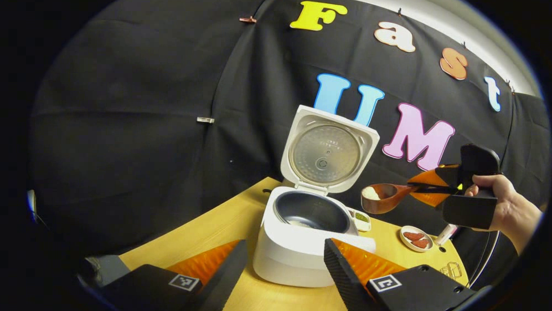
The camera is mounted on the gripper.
Q: Could you estimate how far pixel (395,115) is from the camera (inches)?
A: 27.3 in
Q: What's nearer the camera in this picture, pixel (363,253) or pixel (182,146)?
A: pixel (363,253)
Q: Give me the depth of pixel (182,269). (Unit: inches)
A: 3.2 in
